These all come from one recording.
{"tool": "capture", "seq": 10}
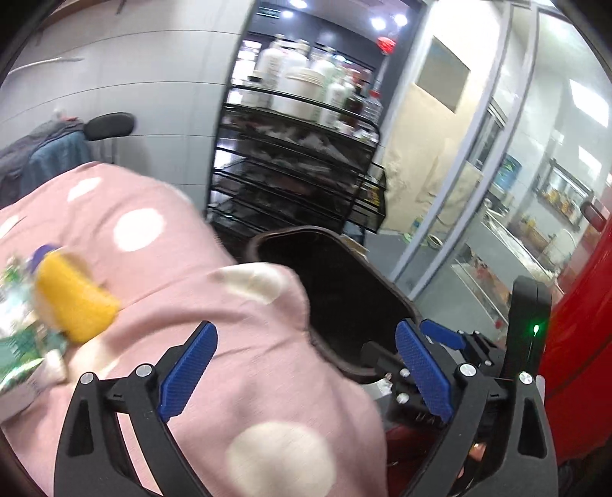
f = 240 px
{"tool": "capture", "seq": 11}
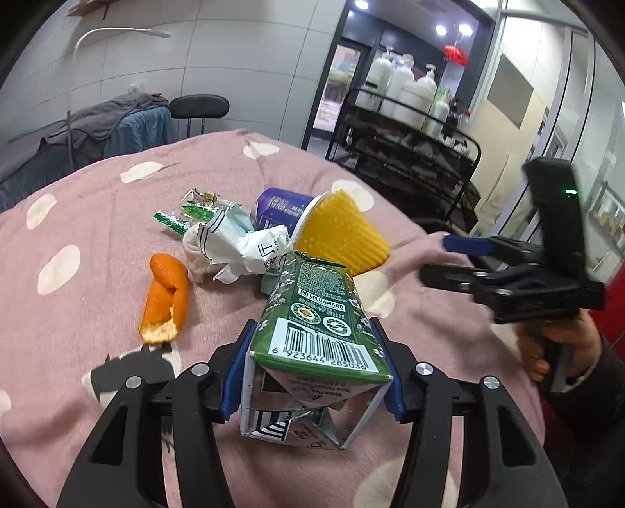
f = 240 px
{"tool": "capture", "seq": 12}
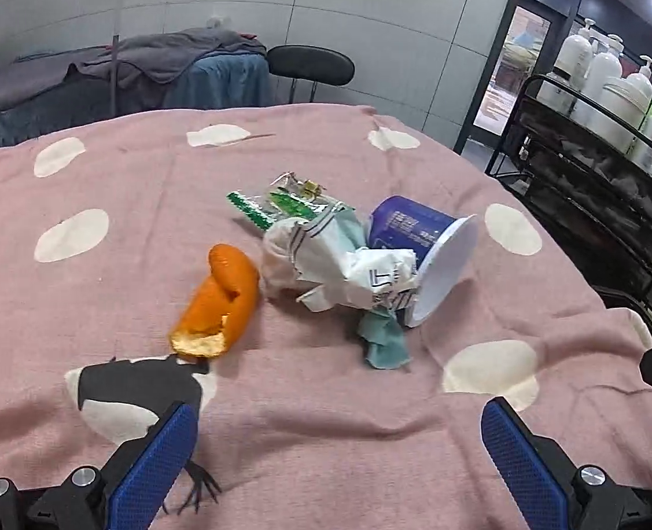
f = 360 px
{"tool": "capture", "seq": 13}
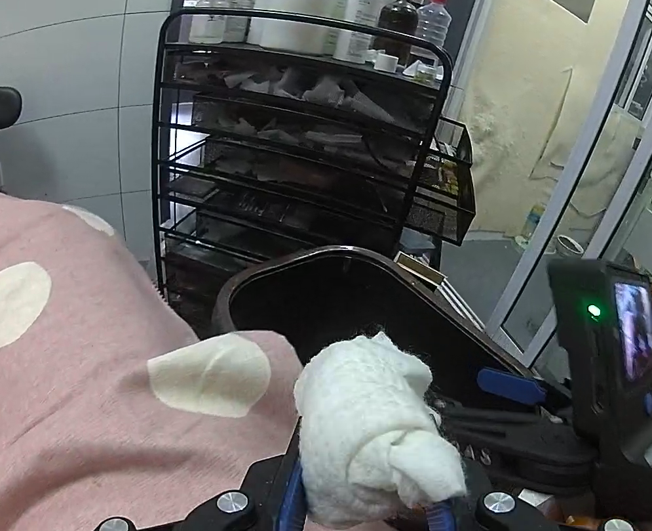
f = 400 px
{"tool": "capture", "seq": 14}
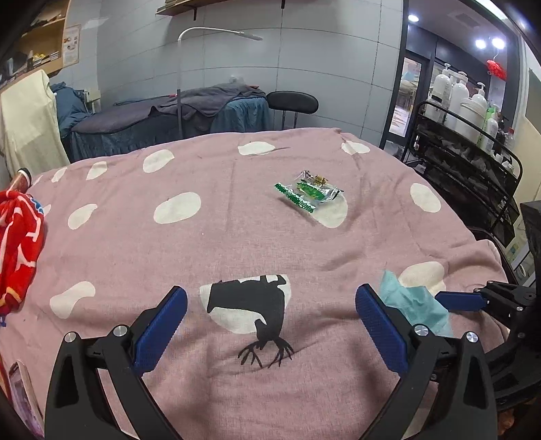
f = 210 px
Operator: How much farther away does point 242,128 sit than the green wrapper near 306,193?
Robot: roughly 63.0 cm
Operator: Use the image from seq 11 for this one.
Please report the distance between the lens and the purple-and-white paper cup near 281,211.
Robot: roughly 21.4 cm
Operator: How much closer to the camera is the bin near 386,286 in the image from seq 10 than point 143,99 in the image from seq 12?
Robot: 29.1 cm
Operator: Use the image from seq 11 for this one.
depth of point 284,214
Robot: roughly 21.2 cm
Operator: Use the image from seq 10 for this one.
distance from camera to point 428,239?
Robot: roughly 115.3 cm
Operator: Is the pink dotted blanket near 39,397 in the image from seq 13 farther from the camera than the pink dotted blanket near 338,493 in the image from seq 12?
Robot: yes
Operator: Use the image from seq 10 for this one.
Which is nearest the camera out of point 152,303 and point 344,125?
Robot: point 152,303
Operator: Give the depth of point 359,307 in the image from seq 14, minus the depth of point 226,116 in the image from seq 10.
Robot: -48.6 cm
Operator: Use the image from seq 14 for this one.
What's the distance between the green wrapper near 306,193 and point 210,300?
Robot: roughly 18.1 cm
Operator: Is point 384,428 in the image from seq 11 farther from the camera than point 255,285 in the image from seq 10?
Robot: no
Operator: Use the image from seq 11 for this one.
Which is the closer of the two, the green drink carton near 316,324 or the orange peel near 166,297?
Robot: the green drink carton
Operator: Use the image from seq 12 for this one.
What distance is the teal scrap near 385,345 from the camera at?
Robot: roughly 21.7 cm
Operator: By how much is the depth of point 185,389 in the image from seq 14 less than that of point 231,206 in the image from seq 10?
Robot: 68.9 cm
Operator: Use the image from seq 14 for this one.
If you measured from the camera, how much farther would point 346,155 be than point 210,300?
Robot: roughly 21.7 cm
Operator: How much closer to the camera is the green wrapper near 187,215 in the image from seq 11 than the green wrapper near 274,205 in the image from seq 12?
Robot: 3.8 cm
